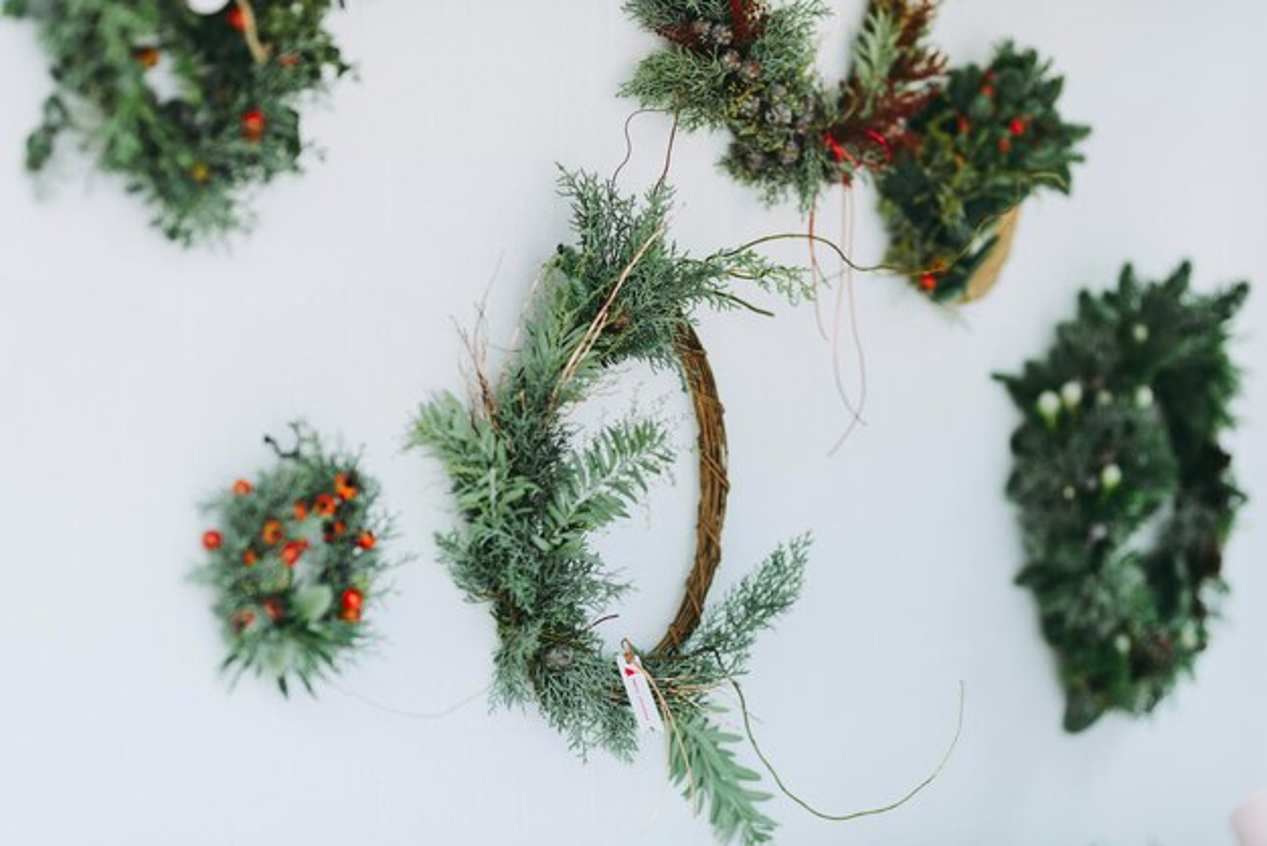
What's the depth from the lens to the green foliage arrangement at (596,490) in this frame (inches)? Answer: 46.2
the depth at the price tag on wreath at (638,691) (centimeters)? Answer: 118.3
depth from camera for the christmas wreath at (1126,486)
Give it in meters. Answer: 1.419
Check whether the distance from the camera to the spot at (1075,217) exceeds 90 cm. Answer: Yes
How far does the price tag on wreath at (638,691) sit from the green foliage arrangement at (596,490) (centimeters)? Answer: 12.9
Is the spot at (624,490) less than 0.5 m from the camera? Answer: No
